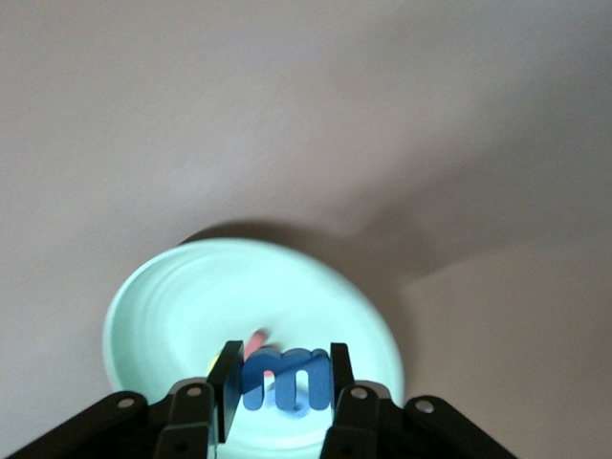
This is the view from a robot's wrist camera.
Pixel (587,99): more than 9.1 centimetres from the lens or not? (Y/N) Y
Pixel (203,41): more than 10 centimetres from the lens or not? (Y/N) Y
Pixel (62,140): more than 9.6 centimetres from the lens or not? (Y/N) Y
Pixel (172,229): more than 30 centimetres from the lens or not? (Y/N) N
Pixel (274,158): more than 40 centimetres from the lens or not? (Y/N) N
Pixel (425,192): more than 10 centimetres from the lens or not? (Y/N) Y
